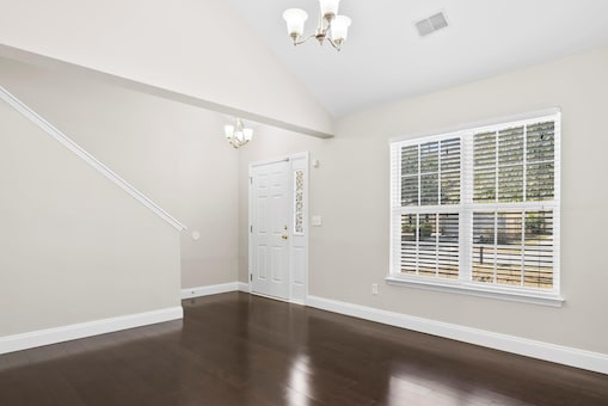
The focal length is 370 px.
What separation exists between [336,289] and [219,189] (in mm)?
2839

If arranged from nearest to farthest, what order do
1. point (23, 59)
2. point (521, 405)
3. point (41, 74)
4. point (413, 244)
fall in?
1. point (521, 405)
2. point (23, 59)
3. point (413, 244)
4. point (41, 74)

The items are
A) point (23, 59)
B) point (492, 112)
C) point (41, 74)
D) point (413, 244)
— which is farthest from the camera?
point (41, 74)

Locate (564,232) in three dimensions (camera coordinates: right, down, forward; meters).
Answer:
(2.24, 0.25, 3.05)

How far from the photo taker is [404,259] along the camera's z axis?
4.28 meters

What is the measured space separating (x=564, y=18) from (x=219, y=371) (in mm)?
3925

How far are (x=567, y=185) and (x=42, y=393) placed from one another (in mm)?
4381

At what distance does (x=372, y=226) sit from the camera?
457cm

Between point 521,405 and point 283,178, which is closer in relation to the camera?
point 521,405

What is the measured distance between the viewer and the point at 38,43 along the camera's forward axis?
110 inches

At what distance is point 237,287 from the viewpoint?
21.9 ft

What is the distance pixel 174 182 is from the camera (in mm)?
5999

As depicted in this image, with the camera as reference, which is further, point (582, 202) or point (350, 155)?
point (350, 155)

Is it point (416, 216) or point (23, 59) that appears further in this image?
point (416, 216)

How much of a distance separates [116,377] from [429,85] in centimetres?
399

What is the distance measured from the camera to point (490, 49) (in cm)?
333

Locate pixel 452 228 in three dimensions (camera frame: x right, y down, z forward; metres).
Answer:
(1.57, 0.28, 3.85)

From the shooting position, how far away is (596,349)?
9.33 ft

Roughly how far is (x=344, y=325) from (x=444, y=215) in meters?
1.72

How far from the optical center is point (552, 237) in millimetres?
3144

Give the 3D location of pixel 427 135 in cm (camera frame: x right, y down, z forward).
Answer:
(136, -74, 406)

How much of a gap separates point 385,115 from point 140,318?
377 centimetres

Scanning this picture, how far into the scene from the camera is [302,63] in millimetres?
4368
